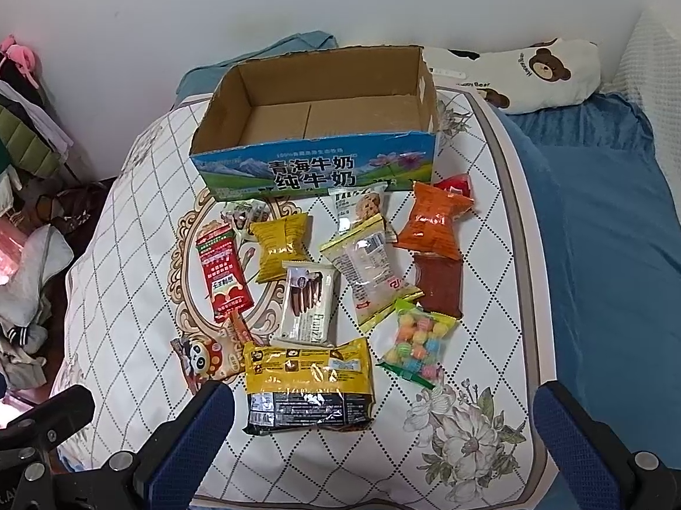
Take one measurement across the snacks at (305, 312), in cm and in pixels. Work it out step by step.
Real size ≈ 9.7 cm
Opposite edges: (299, 344), (315, 262)
Apparent size = √((315 − 299)² + (344 − 262)²) = 84 px
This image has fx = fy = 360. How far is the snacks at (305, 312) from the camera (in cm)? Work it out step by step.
Distance from the camera = focal length × real size / apparent size = 360 × 9.7 / 84 = 41.6 cm
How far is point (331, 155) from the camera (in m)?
0.406
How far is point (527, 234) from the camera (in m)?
0.440
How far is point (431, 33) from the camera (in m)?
1.100
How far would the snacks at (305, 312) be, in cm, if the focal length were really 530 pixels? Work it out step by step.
Distance from the camera = focal length × real size / apparent size = 530 × 9.7 / 84 = 61.2 cm
